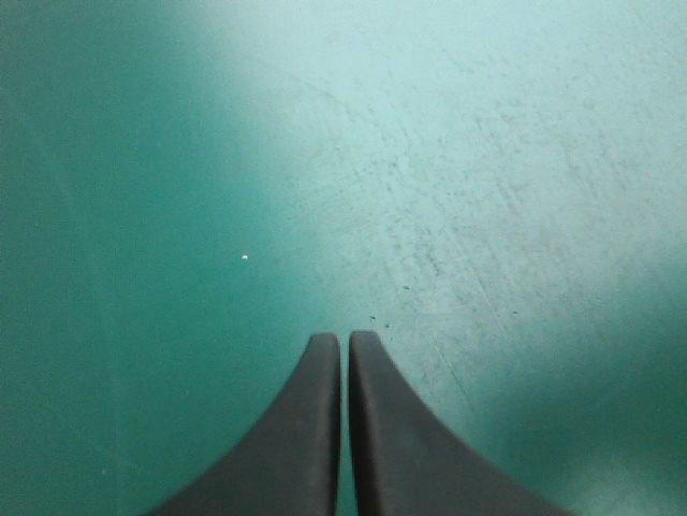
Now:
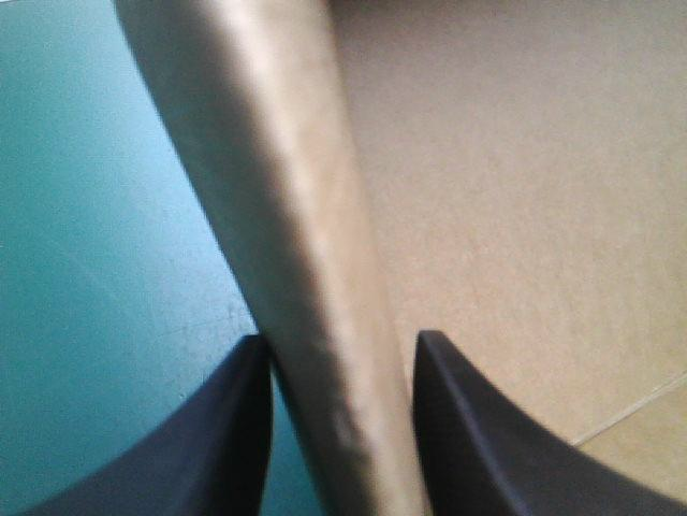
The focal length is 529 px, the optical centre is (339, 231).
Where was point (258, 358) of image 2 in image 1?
on the gripper
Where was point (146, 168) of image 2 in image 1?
[379, 15]
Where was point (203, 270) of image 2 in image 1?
[450, 92]
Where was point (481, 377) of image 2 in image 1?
on the gripper
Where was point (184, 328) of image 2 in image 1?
[443, 142]
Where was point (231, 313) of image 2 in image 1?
[485, 125]
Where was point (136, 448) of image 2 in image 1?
on the gripper
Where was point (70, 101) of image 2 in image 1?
out of view
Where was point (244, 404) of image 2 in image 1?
on the gripper
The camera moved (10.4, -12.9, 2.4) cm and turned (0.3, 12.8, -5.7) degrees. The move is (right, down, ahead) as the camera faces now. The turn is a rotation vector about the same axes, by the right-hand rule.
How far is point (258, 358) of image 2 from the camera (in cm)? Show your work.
Match in image 1: it moves with the camera, so can't triangulate
Estimated depth: about 10.3 cm
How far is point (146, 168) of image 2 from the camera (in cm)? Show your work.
Match in image 1: (379, 15)
Lens distortion: small
With the camera's turn undone = (379, 15) rotated by (-0.3, -12.8, 5.7) degrees = (282, 17)
Disparity in y = 17 - 168 = -151 px
Pixels from centre = 17 - 231 = -214 px
Depth = (focal length * move down - pixels from centre * move ahead) / disparity = (529 * (-12.9) - (-214) * 2.4) / (-151) = (-6824.1 - (-513.6)) / (-151) = -6310.5 / (-151) = 41.8 cm
